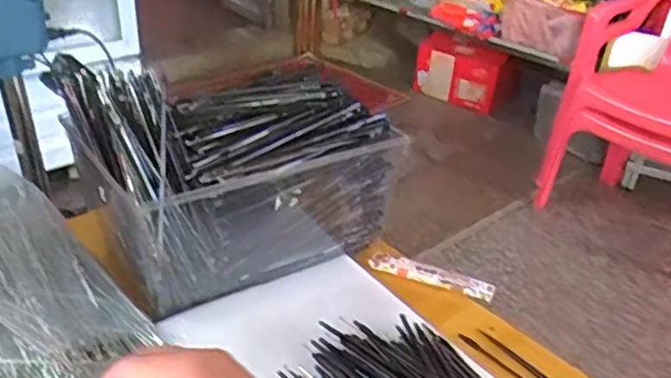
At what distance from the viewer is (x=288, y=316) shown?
22.30 inches

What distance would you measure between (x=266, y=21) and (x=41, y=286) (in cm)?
243.4

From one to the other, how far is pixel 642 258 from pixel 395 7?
64.75 inches

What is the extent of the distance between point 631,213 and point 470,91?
82.6 cm

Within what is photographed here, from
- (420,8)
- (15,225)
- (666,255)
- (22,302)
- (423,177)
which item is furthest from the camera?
(420,8)

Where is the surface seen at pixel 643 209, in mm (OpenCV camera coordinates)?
(894, 59, 1842)

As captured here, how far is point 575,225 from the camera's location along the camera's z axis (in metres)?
1.763

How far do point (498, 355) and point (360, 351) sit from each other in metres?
0.148

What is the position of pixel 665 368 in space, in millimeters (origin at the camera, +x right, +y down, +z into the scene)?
(669, 363, 1289)

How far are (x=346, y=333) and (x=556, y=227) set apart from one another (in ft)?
4.478

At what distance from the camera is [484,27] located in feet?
7.432

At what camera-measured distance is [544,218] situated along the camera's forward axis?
5.923ft

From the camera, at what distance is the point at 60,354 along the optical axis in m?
0.480

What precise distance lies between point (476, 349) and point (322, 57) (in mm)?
2382

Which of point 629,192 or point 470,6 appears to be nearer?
point 629,192

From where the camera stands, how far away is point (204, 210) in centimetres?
59.7

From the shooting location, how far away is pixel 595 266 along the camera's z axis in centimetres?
158.3

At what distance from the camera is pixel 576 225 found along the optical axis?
176.7 centimetres

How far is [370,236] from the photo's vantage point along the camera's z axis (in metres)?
0.709

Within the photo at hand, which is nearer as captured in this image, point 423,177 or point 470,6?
point 423,177

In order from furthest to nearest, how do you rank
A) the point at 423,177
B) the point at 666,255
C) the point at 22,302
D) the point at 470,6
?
the point at 470,6 > the point at 423,177 > the point at 666,255 > the point at 22,302

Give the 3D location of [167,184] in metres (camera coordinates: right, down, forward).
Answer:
(-0.150, -0.004, 0.568)

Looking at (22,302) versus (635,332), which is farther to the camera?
(635,332)
